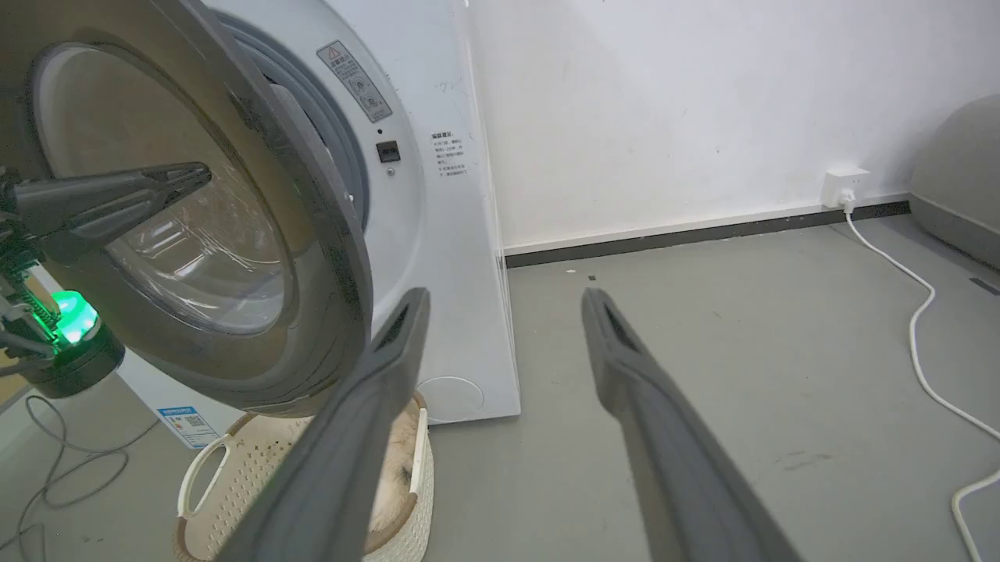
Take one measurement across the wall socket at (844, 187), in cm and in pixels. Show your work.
Real span ≈ 9.6 cm
Endpoints: (822, 187), (862, 187)
Apparent span = 862 − 822 = 40 px
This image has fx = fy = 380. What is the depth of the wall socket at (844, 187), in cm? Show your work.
Distance = focal length × real span ÷ apparent span = 380 × 9.6 ÷ 40 = 91.2 cm
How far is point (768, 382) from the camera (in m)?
0.653
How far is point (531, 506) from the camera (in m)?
0.543
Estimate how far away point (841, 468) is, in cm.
51.5
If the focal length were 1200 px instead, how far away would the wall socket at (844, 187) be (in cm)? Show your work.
Distance = focal length × real span ÷ apparent span = 1200 × 9.6 ÷ 40 = 288.0 cm
